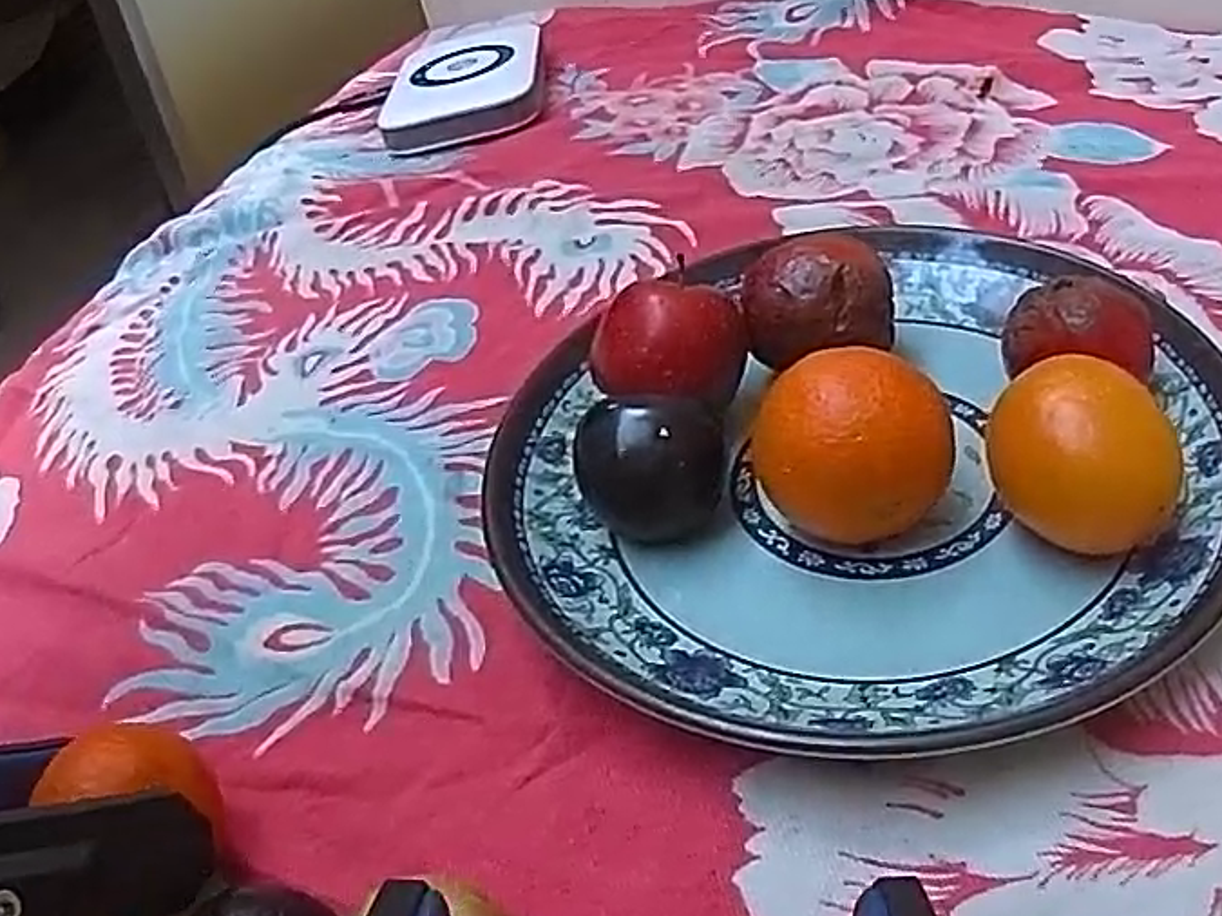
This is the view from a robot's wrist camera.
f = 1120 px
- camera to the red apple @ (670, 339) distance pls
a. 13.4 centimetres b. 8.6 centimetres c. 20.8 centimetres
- c. 20.8 centimetres
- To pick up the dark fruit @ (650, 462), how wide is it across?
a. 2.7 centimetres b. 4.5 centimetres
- a. 2.7 centimetres
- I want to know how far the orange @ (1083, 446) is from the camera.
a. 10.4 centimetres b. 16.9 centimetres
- b. 16.9 centimetres
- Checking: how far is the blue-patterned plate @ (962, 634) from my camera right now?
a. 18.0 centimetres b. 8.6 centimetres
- a. 18.0 centimetres
